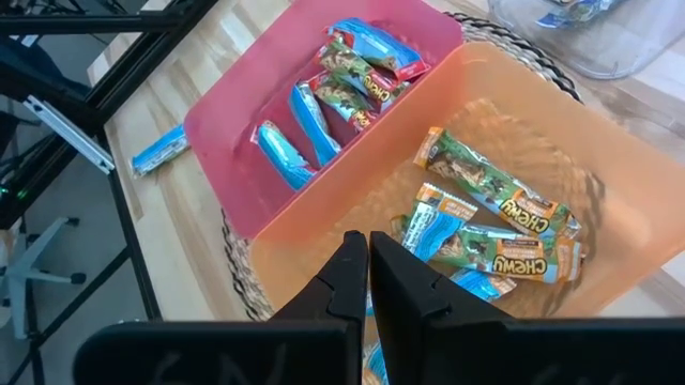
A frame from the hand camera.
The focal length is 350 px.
1. In terms of distance to the camera, which is greater: the spot at pixel <299, 152> or the green-and-brown bars @ <498, 203>?
[A] the green-and-brown bars @ <498, 203>
[B] the spot at pixel <299, 152>
[B] the spot at pixel <299, 152>
2. How far into the scene is the spot at pixel <606, 186>, counting from the camera?
[A] 5.9 inches
[B] 9.9 inches
[B] 9.9 inches
3. Next, the distance between the green-and-brown bars @ <498, 203> and the spot at pixel <537, 170>.
[A] 9.3 inches
[B] 2.0 inches
[C] 20.0 inches
[D] 4.3 inches
[B] 2.0 inches
4. If I drew a straight line from the spot at pixel <446, 224> to the spot at pixel <132, 182>, how long would it be?
[A] 12.4 inches
[B] 18.7 inches
[B] 18.7 inches
